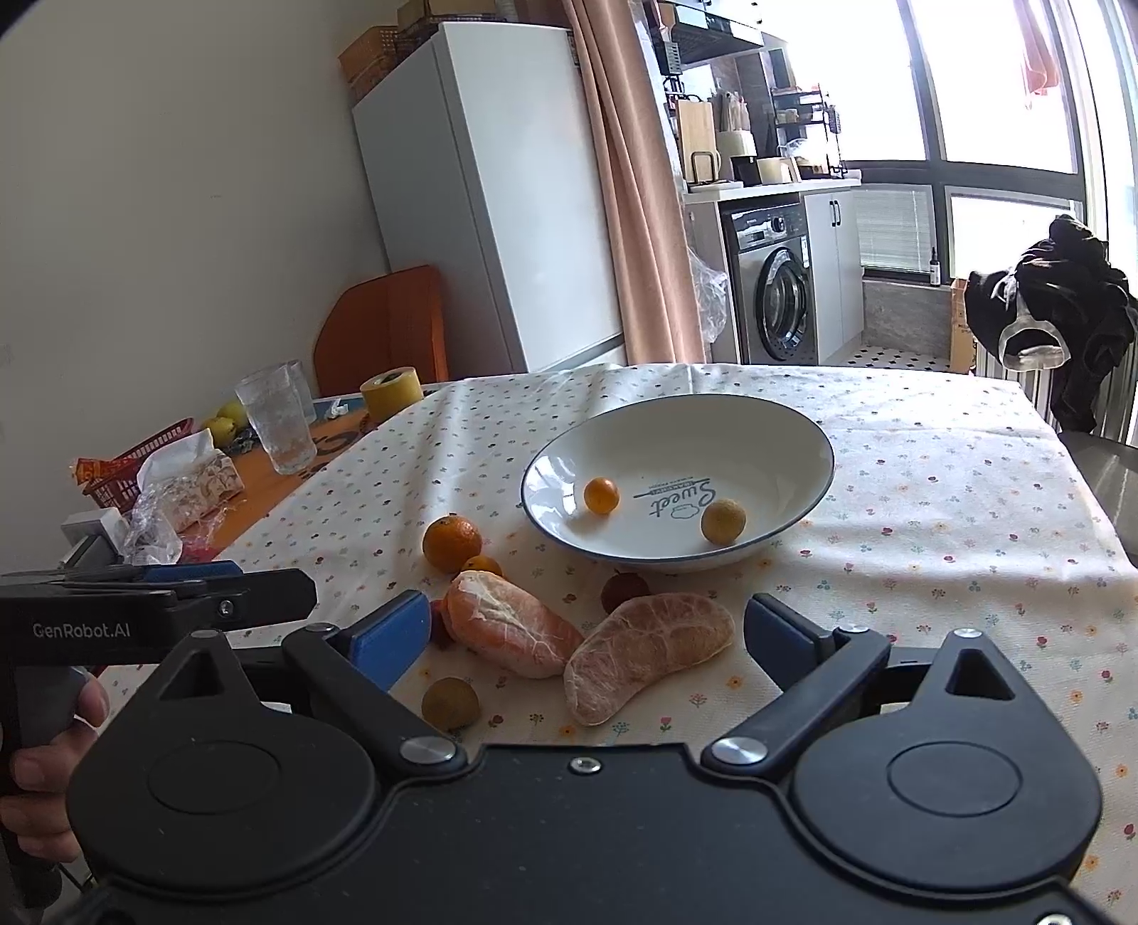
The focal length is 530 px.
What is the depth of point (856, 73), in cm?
188.9
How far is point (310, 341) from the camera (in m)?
1.302
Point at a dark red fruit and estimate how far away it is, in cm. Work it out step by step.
Location: (624, 591)
Opposite edges: (601, 599), (644, 579)
Apparent size = sqrt((644 - 601)^2 + (599 - 579)^2) = 47 px
Real size ≈ 2.5 cm
Depth = focal length * real size / apparent size = 530 * 2.5 / 47 = 28.2 cm
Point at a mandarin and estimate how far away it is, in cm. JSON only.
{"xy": [450, 543], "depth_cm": 33.2}
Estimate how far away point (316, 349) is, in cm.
131.9
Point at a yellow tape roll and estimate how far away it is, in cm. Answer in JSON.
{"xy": [390, 393], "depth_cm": 64.4}
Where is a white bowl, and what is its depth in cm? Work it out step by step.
Location: (797, 445)
Opposite edges: (521, 504), (834, 464)
Apparent size = sqrt((834 - 521)^2 + (504 - 464)^2) = 316 px
Real size ≈ 19.6 cm
Depth = focal length * real size / apparent size = 530 * 19.6 / 316 = 32.9 cm
